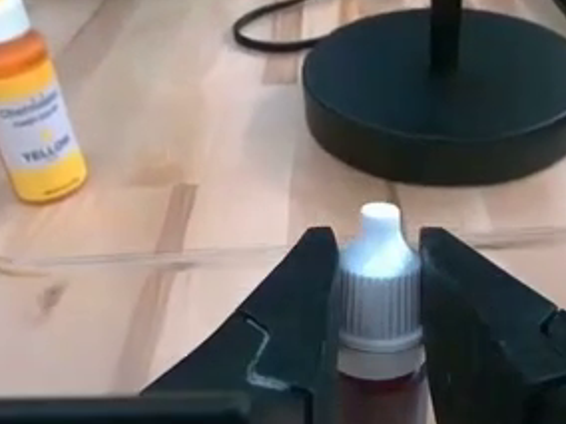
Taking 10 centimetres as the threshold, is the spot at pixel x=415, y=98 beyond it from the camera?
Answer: Yes
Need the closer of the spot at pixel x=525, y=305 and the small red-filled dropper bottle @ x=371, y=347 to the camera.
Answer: the spot at pixel x=525, y=305
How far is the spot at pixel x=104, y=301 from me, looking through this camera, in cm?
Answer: Maybe 26.3 centimetres.
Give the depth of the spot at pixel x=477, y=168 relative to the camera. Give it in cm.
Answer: I'd say 28.7 centimetres.
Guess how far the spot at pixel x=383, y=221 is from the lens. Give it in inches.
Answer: I'd estimate 4.0 inches.
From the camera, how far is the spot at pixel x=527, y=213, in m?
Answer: It's roughly 0.275 metres from the lens.
